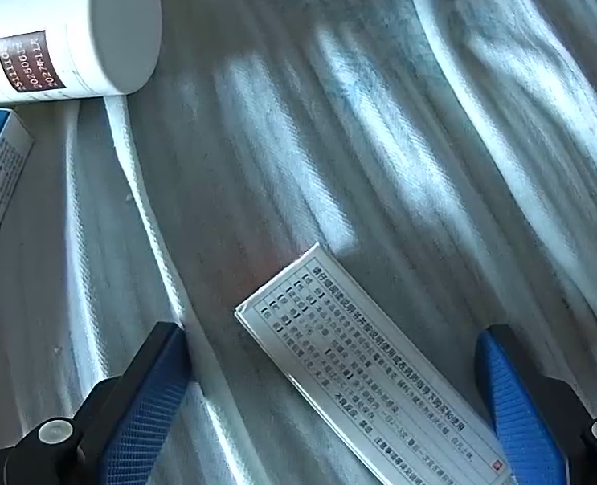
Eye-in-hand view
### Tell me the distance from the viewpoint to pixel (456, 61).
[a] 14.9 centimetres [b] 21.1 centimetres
a

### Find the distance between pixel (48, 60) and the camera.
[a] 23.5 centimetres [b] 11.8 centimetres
b

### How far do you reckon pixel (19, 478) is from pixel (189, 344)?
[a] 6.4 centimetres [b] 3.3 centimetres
a

